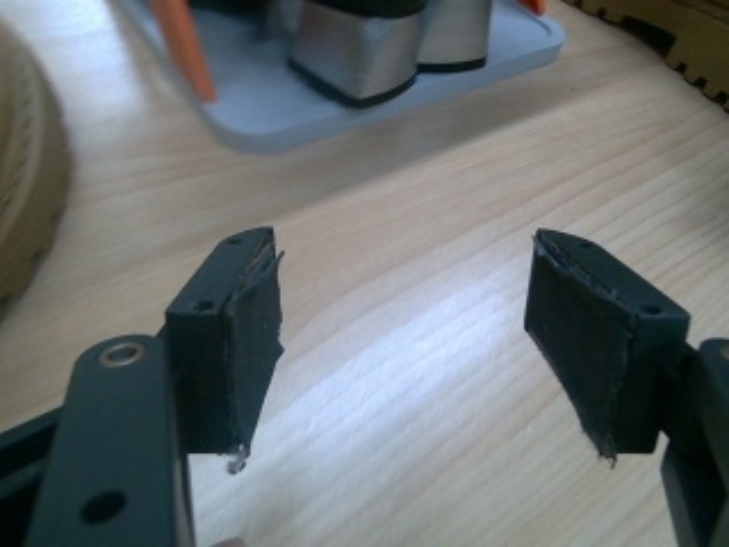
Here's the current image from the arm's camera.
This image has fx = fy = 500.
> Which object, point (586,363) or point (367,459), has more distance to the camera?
point (367,459)
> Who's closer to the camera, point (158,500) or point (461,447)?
point (158,500)
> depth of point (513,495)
~15.5 cm
